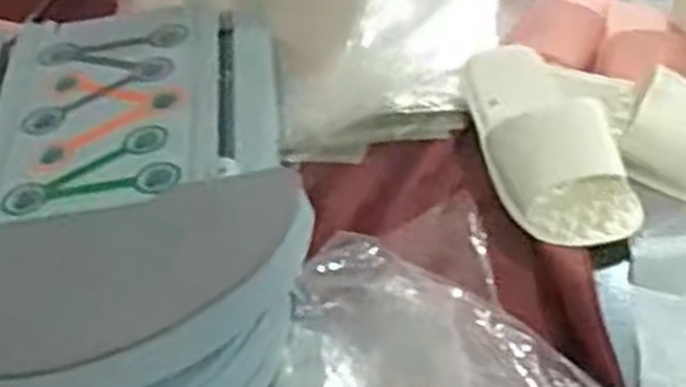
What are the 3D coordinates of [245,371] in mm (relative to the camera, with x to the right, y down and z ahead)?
(-64, 117, 620)

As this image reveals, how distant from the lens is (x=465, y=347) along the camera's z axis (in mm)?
624

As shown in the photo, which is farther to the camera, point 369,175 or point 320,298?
point 369,175

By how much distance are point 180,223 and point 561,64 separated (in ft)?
1.40

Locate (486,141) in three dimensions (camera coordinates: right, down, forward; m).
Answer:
(0.120, -0.043, 0.795)

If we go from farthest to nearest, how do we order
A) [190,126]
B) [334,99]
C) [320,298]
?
[334,99] > [190,126] > [320,298]

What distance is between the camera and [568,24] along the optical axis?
0.90 meters

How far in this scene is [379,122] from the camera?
2.758 feet

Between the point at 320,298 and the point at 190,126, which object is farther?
the point at 190,126

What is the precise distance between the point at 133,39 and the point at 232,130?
0.19m

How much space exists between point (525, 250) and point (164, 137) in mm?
305

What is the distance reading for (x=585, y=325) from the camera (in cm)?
63.6

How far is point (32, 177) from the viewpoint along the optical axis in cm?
76.3

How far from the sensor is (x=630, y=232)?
2.402 ft

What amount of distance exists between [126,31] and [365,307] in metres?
0.40

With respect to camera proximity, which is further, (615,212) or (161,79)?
(161,79)

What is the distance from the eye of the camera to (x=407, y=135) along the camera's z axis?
847mm

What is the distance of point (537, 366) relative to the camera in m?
0.60

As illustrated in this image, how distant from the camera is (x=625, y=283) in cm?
69.2

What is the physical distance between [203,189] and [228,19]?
1.060 ft

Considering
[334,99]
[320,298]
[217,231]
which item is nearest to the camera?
[217,231]

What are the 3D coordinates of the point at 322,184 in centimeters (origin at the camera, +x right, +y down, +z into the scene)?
(-1.8, -0.7, 81.9)

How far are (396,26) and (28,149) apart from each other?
1.171 feet
